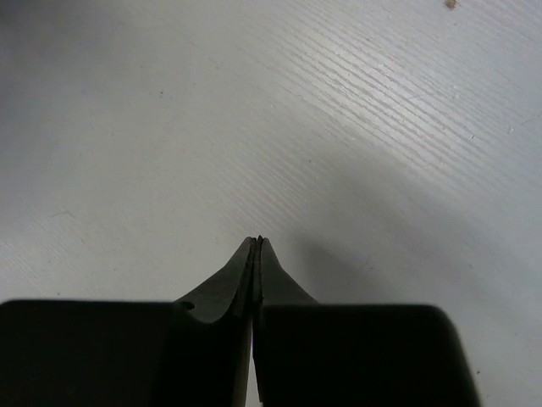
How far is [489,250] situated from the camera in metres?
0.193

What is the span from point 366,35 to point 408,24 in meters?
0.023

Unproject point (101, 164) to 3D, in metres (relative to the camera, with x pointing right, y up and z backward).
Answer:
(-0.135, 0.035, -0.261)

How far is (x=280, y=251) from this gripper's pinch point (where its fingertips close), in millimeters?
83

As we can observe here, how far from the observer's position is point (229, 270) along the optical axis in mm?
103

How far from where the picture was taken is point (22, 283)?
311 millimetres

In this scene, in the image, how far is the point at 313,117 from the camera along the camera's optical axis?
208 millimetres

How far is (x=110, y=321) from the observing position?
0.032m

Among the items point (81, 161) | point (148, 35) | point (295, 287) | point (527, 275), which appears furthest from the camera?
point (81, 161)

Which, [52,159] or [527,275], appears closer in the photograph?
[527,275]

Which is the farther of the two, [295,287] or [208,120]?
[208,120]

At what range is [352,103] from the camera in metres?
0.200

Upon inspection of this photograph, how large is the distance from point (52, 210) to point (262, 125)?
0.667 feet

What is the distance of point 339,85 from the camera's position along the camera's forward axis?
0.201m

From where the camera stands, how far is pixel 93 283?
285 mm

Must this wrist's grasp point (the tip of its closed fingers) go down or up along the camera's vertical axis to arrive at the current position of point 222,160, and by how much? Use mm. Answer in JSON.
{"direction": "up", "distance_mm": 50}

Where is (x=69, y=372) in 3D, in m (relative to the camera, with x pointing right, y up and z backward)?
(-0.018, -0.015, -0.029)

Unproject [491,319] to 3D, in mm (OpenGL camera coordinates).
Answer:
(133, -67, -198)

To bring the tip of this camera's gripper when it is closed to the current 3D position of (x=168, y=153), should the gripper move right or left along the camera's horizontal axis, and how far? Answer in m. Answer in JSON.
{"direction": "left", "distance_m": 0.069}

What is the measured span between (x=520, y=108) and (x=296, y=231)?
5.68 inches

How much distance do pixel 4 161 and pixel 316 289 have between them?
0.292m

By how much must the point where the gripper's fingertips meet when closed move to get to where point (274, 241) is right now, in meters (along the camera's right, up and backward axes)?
(0.009, -0.006, -0.081)

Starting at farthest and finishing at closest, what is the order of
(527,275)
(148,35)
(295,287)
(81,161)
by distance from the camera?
(81,161) → (148,35) → (527,275) → (295,287)

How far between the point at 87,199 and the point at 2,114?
110 mm

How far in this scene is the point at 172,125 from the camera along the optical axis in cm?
23.8

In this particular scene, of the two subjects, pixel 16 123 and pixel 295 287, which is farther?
pixel 16 123

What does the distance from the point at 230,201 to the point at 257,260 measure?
126mm
